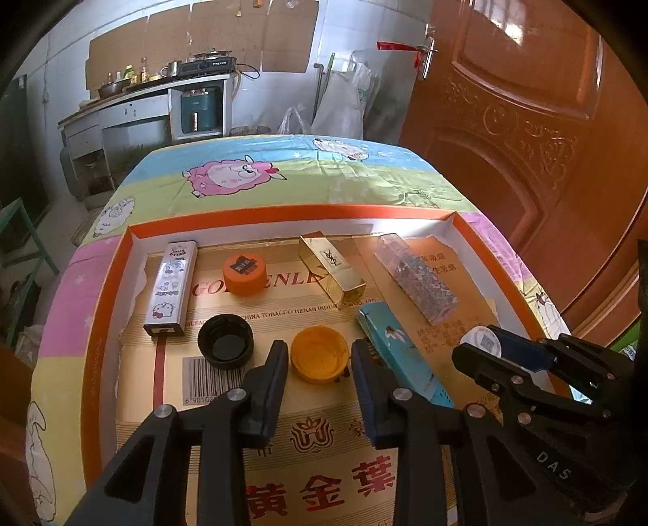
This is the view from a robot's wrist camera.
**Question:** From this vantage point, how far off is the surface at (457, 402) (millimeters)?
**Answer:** ~127 mm

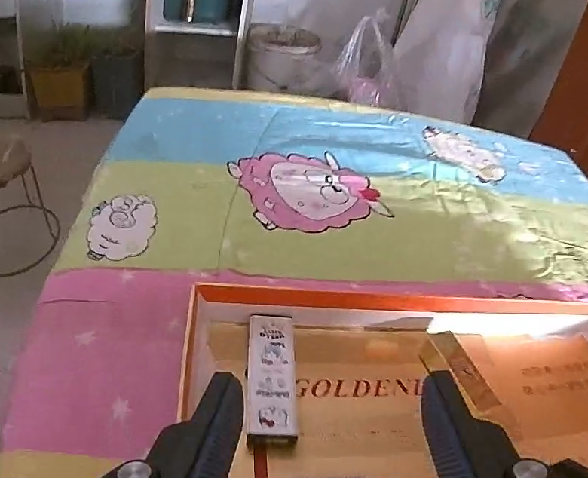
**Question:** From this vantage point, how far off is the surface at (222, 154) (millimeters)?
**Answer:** ~406 mm

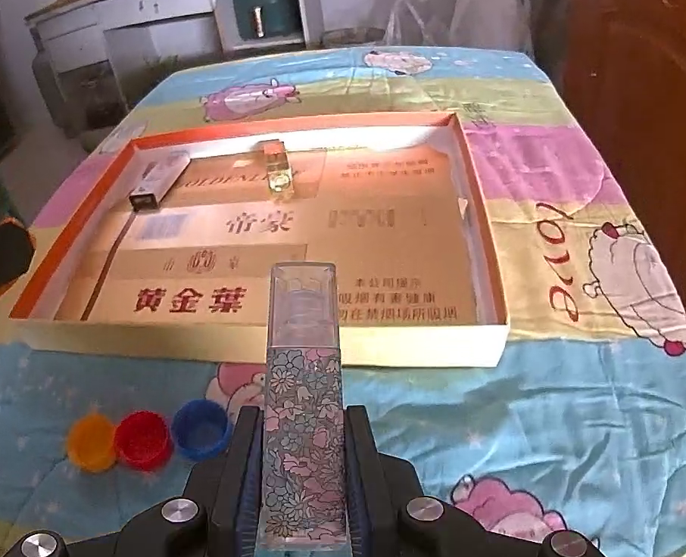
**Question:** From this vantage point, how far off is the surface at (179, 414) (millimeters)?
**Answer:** ~216 mm

